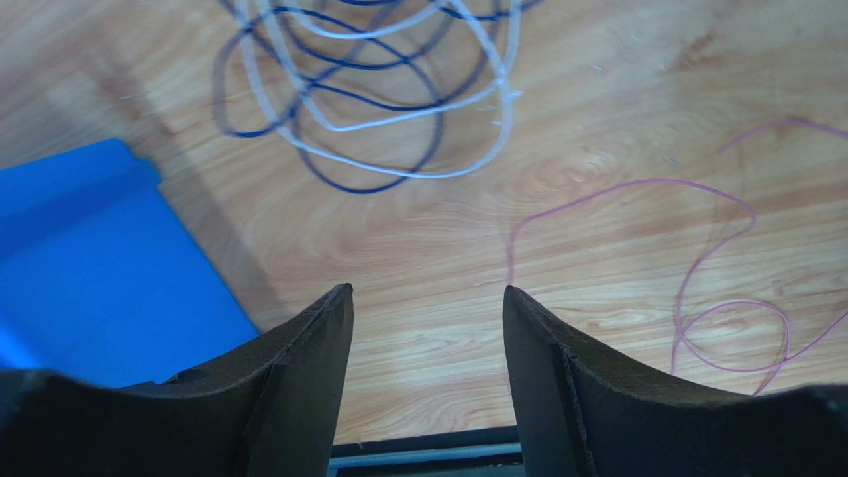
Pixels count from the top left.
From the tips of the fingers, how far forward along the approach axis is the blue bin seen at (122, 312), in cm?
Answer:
around 2.6 centimeters
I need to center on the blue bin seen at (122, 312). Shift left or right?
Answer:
left
